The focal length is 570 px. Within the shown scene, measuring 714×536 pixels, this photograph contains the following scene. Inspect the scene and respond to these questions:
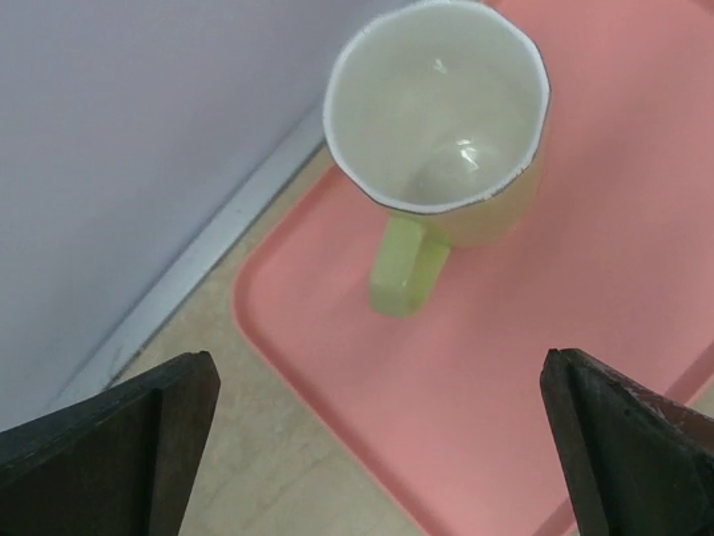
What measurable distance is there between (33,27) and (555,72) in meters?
0.242

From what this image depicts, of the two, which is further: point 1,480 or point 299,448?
point 299,448

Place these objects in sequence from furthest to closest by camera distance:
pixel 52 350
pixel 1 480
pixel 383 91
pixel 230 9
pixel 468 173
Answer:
pixel 52 350
pixel 468 173
pixel 230 9
pixel 383 91
pixel 1 480

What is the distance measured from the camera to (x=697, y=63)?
11.07 inches

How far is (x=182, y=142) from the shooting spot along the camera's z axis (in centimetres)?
31.7

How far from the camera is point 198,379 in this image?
5.58 inches

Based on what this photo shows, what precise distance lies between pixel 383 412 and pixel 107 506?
21.3 cm

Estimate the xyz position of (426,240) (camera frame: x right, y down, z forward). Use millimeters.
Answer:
(27, -10, 214)

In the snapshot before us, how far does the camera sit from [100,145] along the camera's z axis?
28.1 cm

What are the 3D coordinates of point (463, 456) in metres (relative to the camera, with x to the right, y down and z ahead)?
(0.055, 0.096, 0.288)

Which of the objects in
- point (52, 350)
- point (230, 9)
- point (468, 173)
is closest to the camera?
point (230, 9)

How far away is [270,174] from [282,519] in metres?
0.198

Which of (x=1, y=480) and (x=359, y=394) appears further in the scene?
(x=359, y=394)

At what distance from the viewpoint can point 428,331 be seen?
303mm

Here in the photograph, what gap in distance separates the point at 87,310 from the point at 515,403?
0.838ft

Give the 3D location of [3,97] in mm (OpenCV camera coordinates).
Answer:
(-136, -66, 233)

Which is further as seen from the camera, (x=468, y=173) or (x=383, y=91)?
(x=468, y=173)

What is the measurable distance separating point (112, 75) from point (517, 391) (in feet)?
0.787

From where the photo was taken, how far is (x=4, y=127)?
0.795 ft

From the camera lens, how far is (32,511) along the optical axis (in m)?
0.083

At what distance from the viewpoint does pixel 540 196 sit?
0.296 metres

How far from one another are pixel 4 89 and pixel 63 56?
25mm

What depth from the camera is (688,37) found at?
28.4 centimetres
